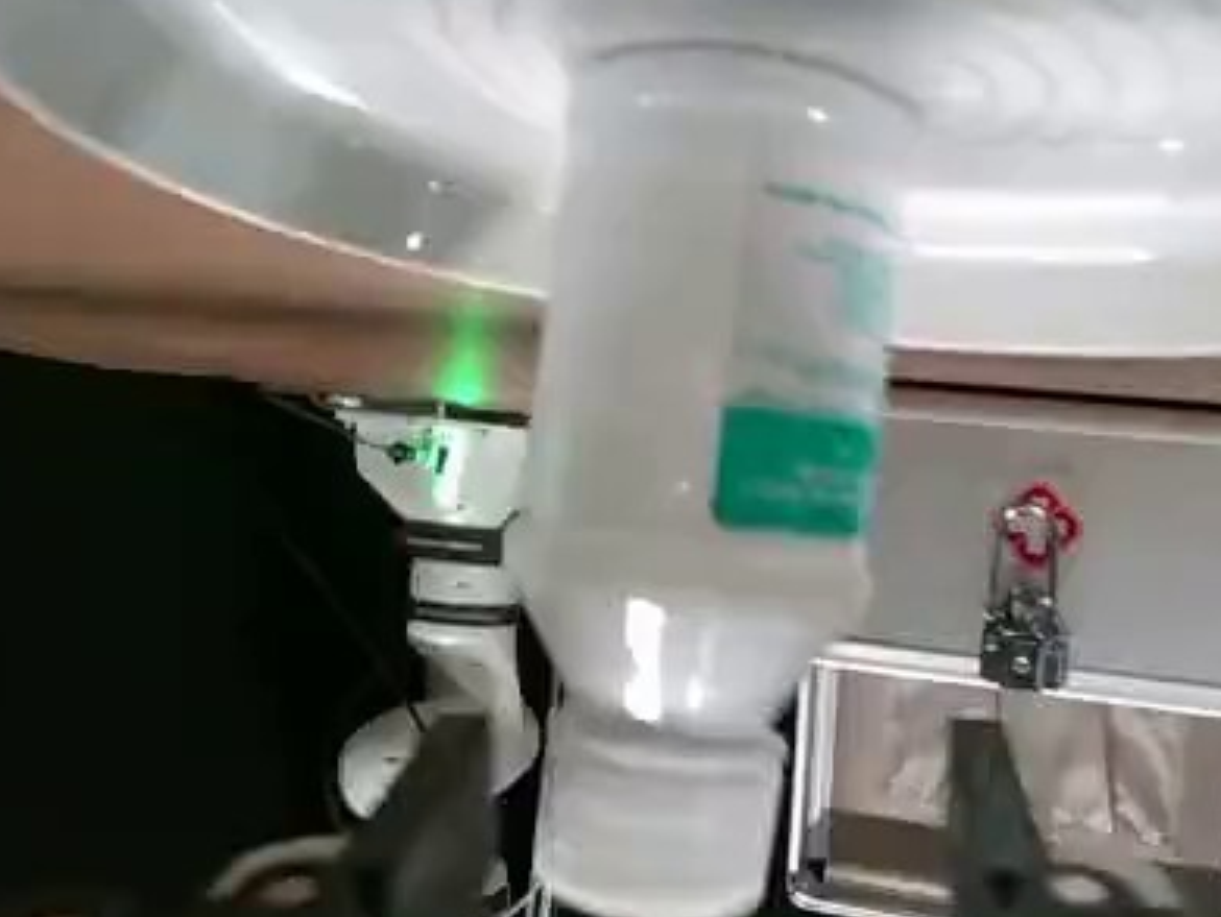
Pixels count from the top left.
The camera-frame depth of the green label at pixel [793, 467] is 6 in.
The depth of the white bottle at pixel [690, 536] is 5 in.
